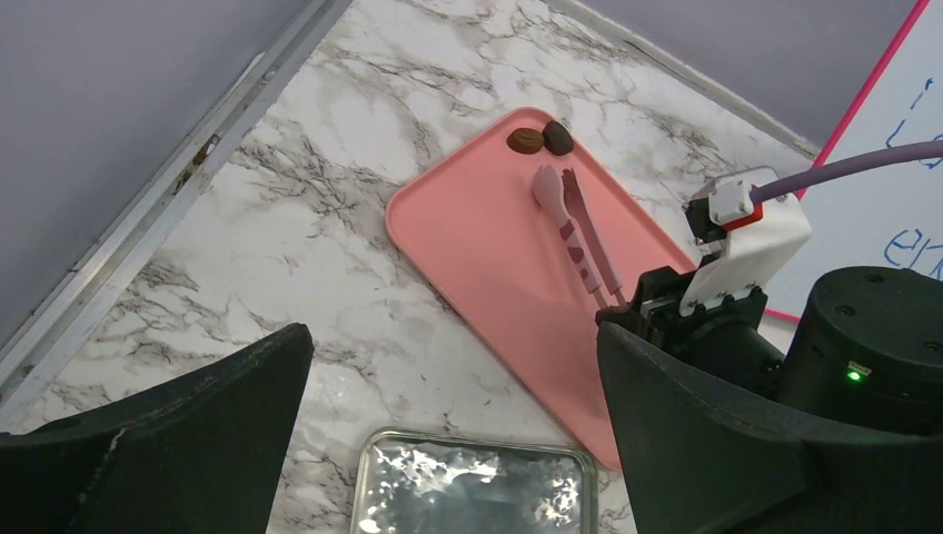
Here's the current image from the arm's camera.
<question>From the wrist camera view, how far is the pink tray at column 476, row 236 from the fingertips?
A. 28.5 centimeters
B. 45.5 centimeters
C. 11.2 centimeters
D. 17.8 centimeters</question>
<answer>A</answer>
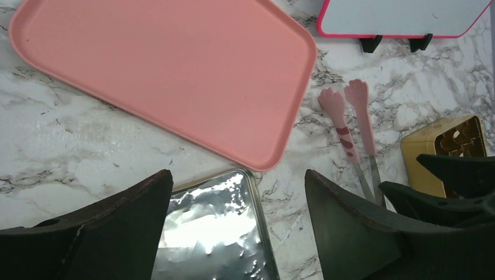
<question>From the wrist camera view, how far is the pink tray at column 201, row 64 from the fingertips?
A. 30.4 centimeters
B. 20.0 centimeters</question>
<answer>B</answer>
